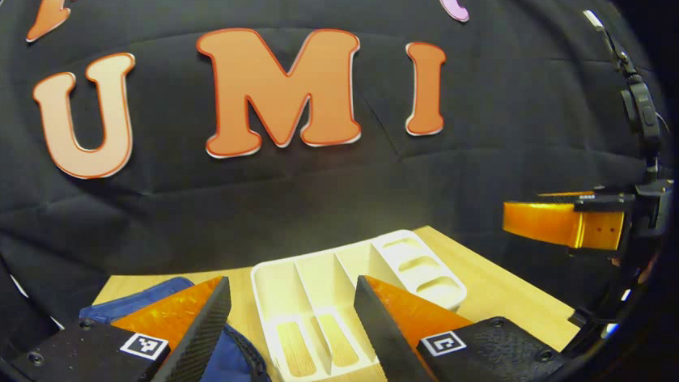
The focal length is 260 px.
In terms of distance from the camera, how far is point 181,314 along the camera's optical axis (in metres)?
0.09

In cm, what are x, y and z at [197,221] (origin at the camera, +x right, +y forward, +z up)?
(-34.7, 57.0, -9.2)

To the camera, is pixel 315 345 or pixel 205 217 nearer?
pixel 315 345

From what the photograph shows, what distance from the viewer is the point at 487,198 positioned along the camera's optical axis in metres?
0.76

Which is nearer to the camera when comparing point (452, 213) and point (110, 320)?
point (110, 320)

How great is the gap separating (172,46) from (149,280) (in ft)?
2.42

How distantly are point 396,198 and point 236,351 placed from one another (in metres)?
0.54

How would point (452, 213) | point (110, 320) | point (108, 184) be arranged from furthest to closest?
point (452, 213) > point (108, 184) > point (110, 320)

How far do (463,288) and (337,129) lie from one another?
43.8cm

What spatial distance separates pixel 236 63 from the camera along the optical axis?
0.42m

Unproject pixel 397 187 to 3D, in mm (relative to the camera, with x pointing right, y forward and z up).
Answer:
(147, 641, 9)

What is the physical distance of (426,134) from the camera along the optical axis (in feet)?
1.96

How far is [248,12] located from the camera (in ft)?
1.22

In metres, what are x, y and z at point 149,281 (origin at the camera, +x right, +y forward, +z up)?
(-0.553, 0.586, -0.333)

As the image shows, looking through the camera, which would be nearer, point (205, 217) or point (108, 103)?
point (108, 103)

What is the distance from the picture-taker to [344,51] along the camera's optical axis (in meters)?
0.45

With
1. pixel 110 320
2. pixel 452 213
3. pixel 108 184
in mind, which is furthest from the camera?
pixel 452 213

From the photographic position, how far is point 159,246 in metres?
0.56

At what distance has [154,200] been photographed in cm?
50.1

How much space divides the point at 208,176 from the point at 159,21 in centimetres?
41.4

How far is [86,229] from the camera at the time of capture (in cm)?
43.9

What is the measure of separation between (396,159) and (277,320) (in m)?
0.49

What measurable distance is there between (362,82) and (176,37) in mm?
404
